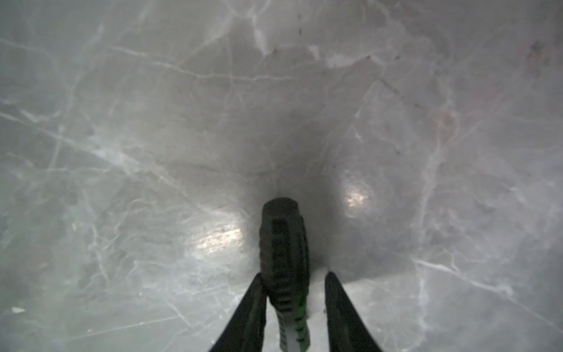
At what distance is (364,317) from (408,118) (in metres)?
0.096

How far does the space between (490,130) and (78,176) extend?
6.56 inches

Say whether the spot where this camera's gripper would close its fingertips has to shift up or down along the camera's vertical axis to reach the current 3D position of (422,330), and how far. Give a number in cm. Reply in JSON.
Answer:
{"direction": "down", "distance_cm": 3.1}

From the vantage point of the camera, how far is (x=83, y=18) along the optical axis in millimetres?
66

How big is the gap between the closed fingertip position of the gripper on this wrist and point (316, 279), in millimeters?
14

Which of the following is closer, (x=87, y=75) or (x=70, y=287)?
(x=87, y=75)

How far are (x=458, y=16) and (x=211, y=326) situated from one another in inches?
6.50

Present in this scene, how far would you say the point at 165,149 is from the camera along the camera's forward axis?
7.8 centimetres

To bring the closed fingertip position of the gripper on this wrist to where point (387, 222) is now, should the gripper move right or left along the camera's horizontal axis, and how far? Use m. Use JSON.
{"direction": "right", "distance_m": 0.044}

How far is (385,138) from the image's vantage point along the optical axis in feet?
0.255

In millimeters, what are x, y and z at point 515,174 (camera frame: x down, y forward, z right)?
(2, 82, 94)

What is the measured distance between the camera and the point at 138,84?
72mm

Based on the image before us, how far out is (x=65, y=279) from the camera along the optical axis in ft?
0.315

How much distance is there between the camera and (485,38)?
68 mm

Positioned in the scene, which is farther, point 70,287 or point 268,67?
point 70,287

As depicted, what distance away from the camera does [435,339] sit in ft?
0.358

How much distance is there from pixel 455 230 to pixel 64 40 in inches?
6.60

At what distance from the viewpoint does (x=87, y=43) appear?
0.223 ft

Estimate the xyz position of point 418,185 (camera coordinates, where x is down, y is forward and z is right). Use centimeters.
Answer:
(0.6, 8.3, 5.4)

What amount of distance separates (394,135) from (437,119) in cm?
1.7

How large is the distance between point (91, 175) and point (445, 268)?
0.535ft

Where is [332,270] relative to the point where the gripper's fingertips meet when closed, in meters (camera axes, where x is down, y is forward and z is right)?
(-0.005, 0.001, 0.021)

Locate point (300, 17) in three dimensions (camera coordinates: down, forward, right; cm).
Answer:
(-4.8, 6.6, 0.3)

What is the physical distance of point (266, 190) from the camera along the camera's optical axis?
0.084m

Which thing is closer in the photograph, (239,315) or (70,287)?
(239,315)
